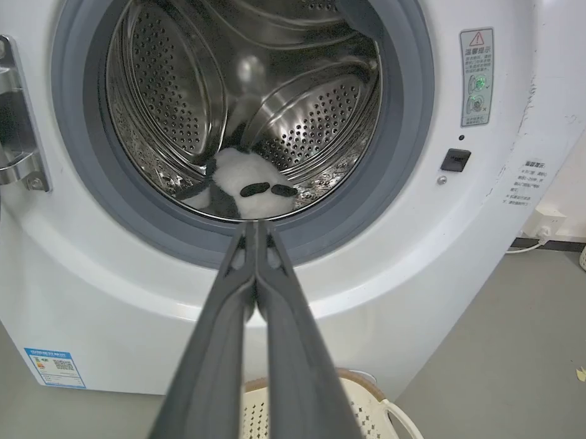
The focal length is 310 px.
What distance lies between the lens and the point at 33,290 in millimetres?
333

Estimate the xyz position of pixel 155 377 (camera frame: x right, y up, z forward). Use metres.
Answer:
(-0.217, -0.250, 0.458)

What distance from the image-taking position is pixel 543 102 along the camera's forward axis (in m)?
0.266

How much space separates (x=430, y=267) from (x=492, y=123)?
0.532 feet

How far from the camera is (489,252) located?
1.173ft

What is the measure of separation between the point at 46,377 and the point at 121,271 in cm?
28.4

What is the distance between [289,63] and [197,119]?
22.6 centimetres

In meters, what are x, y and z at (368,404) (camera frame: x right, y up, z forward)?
(0.107, -0.270, 0.455)

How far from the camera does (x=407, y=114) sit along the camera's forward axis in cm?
27.8

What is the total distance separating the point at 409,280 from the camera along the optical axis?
372mm

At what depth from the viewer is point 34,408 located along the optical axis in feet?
1.477

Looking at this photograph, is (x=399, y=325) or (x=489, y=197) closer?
(x=489, y=197)

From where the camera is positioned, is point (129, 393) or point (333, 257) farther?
point (129, 393)

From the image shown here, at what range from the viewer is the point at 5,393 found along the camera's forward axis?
0.455 metres

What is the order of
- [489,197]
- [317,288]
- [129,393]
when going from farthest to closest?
[129,393], [317,288], [489,197]

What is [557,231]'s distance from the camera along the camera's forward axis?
106.9 cm

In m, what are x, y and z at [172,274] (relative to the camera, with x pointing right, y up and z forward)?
(-0.150, -0.069, 0.364)

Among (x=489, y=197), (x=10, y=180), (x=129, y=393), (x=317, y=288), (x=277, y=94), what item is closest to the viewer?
(x=10, y=180)

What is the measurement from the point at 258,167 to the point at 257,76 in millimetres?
211

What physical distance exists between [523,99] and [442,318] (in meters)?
0.277

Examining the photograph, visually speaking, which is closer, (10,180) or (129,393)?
(10,180)

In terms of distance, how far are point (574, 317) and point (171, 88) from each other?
1190mm

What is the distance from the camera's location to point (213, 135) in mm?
655
